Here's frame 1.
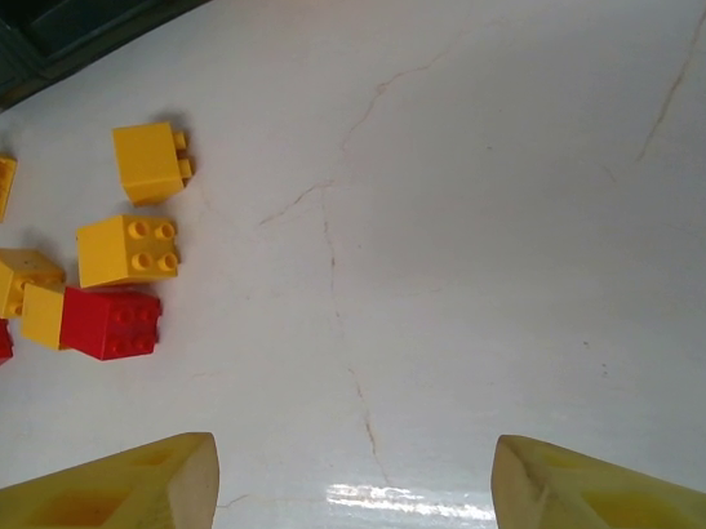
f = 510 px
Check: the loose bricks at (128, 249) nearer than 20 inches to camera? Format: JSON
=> {"answer": true}
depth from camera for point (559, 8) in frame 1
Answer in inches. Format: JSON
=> {"answer_in": 7.1}
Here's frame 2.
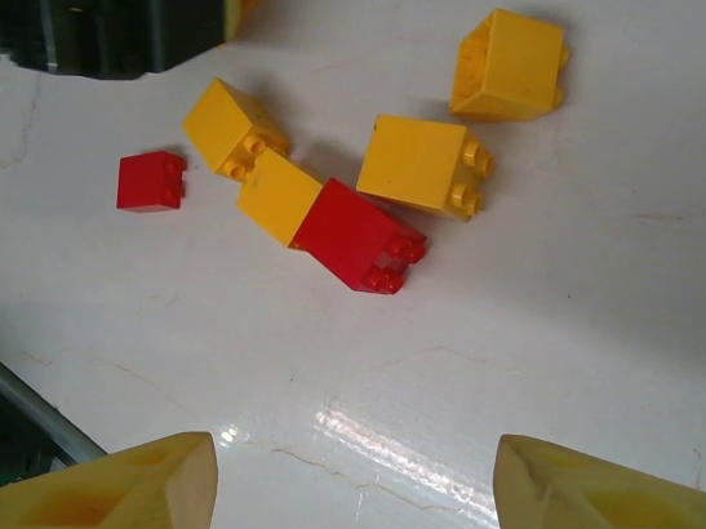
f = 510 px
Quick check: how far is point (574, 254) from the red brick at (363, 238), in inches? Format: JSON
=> {"answer_in": 3.2}
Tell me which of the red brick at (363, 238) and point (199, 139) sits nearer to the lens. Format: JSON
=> {"answer": "red brick at (363, 238)"}
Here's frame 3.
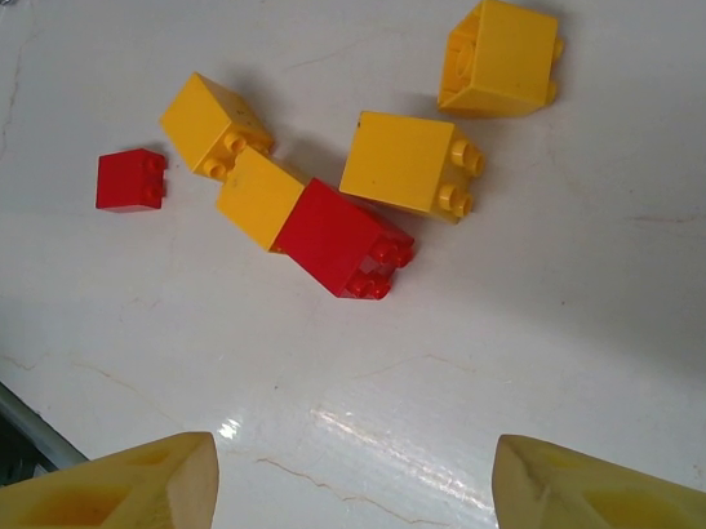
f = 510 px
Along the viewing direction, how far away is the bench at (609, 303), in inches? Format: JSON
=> {"answer_in": 6.8}
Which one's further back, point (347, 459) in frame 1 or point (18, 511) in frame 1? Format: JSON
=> {"answer": "point (347, 459) in frame 1"}
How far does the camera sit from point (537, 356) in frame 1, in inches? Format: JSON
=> {"answer_in": 7.1}
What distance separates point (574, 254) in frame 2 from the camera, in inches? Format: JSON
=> {"answer_in": 7.5}
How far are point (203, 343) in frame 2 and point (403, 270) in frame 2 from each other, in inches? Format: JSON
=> {"answer_in": 5.0}
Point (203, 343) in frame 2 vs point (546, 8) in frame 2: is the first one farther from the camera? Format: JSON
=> {"answer": true}
